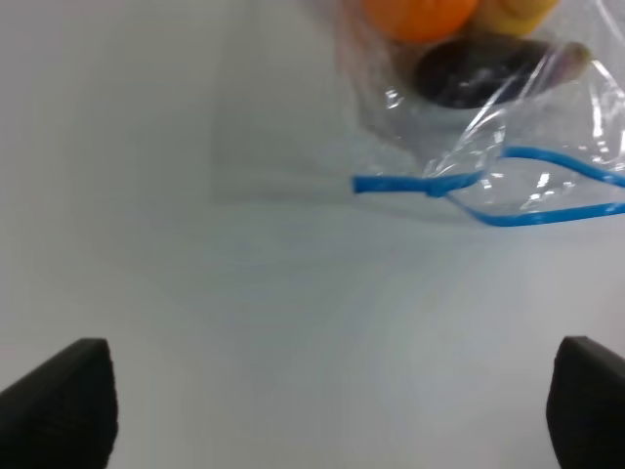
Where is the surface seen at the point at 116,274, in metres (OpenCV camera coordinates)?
(-0.119, 0.021, 0.349)

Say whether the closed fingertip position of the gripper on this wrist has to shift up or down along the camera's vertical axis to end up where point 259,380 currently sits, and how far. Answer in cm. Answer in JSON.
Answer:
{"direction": "down", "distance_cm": 6.0}

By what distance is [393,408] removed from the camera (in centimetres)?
41.6

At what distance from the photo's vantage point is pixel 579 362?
0.106 meters

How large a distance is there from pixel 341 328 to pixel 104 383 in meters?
0.314

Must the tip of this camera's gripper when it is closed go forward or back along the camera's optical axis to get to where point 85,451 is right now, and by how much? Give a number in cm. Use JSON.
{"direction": "back", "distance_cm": 3.2}

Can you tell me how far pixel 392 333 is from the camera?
0.429 m

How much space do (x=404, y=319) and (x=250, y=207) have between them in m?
0.141

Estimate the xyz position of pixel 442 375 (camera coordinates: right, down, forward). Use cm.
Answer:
(9.2, 10.2, 44.1)

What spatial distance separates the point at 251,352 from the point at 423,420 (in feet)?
0.461

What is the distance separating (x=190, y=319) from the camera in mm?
362

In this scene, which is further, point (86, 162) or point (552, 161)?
point (552, 161)

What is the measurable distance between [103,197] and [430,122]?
0.253 m

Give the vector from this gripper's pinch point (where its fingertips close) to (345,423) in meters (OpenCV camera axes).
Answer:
(0.014, 0.093, 0.273)

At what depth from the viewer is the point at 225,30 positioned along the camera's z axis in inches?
16.50

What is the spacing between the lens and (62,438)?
0.089m

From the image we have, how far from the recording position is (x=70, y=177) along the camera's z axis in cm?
35.1

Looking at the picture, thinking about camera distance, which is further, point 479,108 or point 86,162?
point 479,108

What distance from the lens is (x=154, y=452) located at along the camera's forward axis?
1.109ft

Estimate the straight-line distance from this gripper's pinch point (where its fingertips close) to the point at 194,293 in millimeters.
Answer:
256

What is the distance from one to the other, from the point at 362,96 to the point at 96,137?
19.8cm

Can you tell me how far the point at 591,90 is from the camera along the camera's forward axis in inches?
20.69

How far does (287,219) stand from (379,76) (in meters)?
0.143

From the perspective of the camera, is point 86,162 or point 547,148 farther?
point 547,148

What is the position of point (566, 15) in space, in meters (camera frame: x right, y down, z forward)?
(0.222, -0.201, 0.536)
